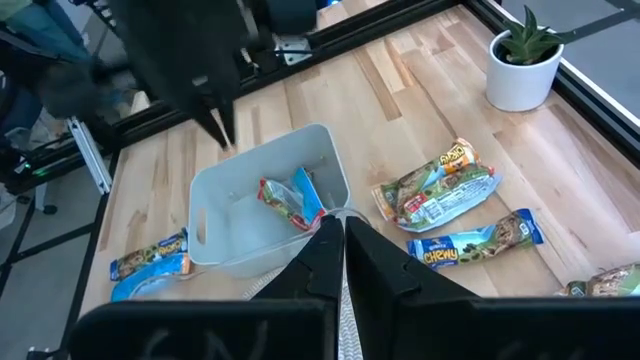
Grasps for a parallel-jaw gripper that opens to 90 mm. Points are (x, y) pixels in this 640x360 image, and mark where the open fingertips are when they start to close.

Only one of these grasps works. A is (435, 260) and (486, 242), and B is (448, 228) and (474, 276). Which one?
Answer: B

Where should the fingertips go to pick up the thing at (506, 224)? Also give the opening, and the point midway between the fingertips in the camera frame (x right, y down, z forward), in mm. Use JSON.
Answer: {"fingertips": [[463, 224], [486, 273]], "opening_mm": 56, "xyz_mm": [163, 73, 338]}

